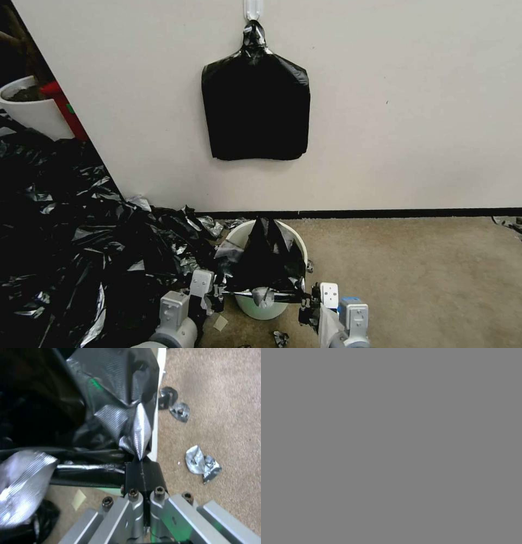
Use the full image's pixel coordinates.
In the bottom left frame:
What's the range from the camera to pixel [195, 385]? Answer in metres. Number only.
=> 0.431
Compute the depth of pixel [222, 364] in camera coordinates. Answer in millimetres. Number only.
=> 432
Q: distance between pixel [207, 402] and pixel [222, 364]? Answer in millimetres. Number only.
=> 127
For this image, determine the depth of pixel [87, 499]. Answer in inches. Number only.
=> 15.5
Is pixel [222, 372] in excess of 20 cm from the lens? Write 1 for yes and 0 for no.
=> 1
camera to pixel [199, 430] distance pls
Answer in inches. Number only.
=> 15.0
